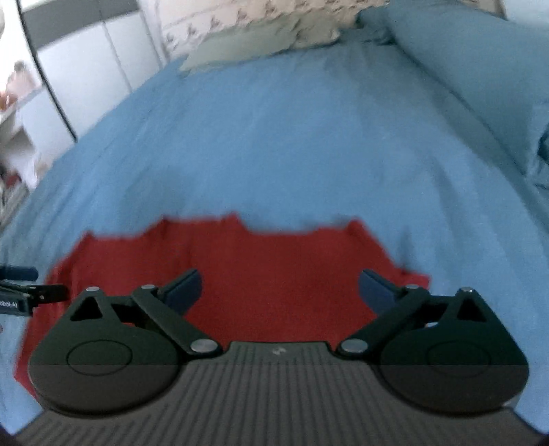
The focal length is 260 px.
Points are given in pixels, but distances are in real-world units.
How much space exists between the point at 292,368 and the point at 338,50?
963mm

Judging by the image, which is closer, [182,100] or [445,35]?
[445,35]

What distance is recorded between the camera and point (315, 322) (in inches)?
7.11

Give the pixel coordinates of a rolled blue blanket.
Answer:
[480, 69]

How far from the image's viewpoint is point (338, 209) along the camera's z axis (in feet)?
0.854

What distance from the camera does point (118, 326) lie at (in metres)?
0.059

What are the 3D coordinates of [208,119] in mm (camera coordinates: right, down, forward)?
(-150, -213, 509)

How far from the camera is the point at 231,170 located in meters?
0.350

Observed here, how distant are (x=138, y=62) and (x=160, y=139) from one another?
1243 mm

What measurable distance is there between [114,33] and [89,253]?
1.484 meters

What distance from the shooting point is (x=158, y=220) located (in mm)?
311

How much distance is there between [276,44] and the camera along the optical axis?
0.779m

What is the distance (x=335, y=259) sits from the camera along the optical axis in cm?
22.0

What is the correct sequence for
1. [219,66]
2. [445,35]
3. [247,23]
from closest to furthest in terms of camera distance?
[445,35] < [219,66] < [247,23]

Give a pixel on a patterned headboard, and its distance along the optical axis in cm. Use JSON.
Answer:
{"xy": [240, 20], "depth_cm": 106.0}

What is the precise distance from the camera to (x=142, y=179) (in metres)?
0.396

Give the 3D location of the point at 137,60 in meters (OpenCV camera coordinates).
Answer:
(-0.878, -0.986, 1.197)

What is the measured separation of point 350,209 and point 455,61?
36.3cm

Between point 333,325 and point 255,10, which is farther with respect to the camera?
point 255,10
